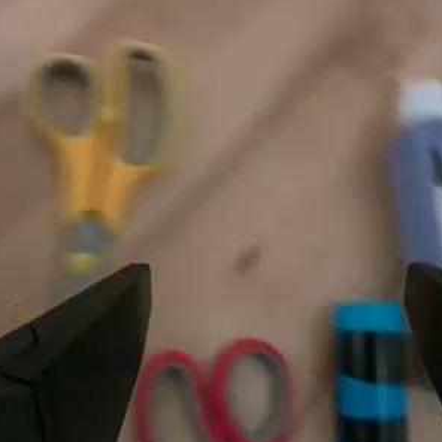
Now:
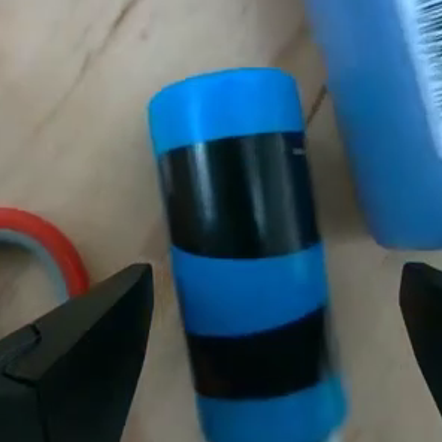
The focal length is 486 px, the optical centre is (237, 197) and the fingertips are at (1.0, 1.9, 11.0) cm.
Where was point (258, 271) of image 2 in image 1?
[375, 389]
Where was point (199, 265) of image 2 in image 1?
[350, 381]
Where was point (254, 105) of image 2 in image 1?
[382, 319]
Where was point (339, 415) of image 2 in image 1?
out of view
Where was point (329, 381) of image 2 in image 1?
out of view
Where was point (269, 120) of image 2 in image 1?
[387, 326]
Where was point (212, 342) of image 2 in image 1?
[351, 419]
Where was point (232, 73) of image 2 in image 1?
[374, 303]
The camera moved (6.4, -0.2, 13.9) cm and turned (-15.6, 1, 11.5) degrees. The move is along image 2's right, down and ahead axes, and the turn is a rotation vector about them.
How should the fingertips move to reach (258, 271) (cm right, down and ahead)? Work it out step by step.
Match in image 1: (375, 389)
Lens distortion: small
Corrected for the turn = (375, 389) rotated by (15.6, -1, -11.5) degrees = (379, 220)
Parallax in x = 379 - 258 = 121 px
Pixels from centre = 379 - 237 = 142 px
Depth = (focal length * move right - pixels from centre * move ahead) / parallax = (486 * 6.4 - 142 * 13.9) / 121 = (3110.4 - 1973.8) / 121 = 1136.6 / 121 = 9.4 cm
Right of the camera = (x - centre x) * depth / focal length = (258 - 237) * 9.4 / 486 = 0.4 cm
Down from the camera = (y - centre y) * depth / focal length = (271 - 197) * 9.4 / 486 = 1.4 cm
From the fingertips = (right, down, depth) - fingertips = (0.4, 1.4, 9.4) - (1.0, 1.9, 11.0) = (-0.6, -0.5, -1.6) cm
Between the fingers? yes
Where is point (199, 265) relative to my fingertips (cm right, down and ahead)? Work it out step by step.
Match in image 1: (350, 381)
Lens distortion: small
Corrected for the turn = (350, 381) rotated by (15.6, -1, -11.5) degrees = (355, 218)
Parallax in x = 355 - 199 = 156 px
Pixels from centre = 355 - 237 = 118 px
Depth = (focal length * move right - pixels from centre * move ahead) / parallax = (486 * 6.4 - 118 * 13.9) / 156 = (3110.4 - 1640.2) / 156 = 1470.2 / 156 = 9.4 cm
Right of the camera = (x - centre x) * depth / focal length = (199 - 237) * 9.4 / 486 = -0.7 cm
Down from the camera = (y - centre y) * depth / focal length = (265 - 197) * 9.4 / 486 = 1.3 cm
From the fingertips = (right, down, depth) - fingertips = (-0.7, 1.3, 9.4) - (1.0, 1.9, 11.0) = (-1.7, -0.6, -1.6) cm
Between the fingers? maybe
